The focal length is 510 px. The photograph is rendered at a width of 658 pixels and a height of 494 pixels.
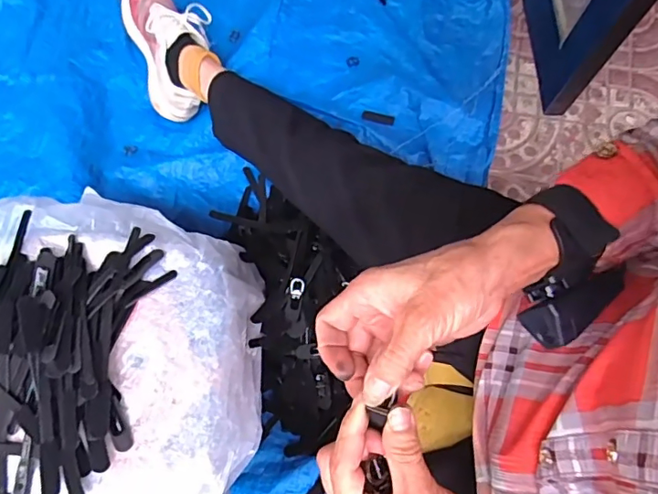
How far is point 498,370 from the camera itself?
0.421 m

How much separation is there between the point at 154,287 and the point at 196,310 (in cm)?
5.4

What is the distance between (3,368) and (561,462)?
0.521m

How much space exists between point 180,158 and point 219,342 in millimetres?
440

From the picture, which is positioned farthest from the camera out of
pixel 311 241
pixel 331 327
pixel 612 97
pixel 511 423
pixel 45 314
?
pixel 612 97

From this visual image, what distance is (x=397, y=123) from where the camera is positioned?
920mm

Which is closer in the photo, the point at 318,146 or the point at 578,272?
the point at 578,272

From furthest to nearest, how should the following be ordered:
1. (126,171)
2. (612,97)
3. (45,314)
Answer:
(612,97), (126,171), (45,314)

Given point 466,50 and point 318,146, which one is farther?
point 466,50

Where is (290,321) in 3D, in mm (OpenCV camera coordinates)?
(-51, 98, 654)

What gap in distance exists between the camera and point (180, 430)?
0.514 meters

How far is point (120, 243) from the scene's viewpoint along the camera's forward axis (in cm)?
57.6

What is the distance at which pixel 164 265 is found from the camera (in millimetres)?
567

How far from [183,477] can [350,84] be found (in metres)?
0.713

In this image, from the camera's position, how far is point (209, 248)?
1.910 ft

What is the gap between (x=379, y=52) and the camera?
3.209 feet

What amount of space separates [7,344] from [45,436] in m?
0.104

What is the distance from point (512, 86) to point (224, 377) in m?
0.760

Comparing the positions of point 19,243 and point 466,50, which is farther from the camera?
point 466,50

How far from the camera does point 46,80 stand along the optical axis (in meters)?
0.918

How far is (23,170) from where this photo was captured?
867 millimetres

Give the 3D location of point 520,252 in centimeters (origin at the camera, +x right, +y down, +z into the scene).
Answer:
(11.2, 0.4, 30.3)

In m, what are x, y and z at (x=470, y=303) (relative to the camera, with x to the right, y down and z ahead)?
(0.078, 0.032, 0.285)
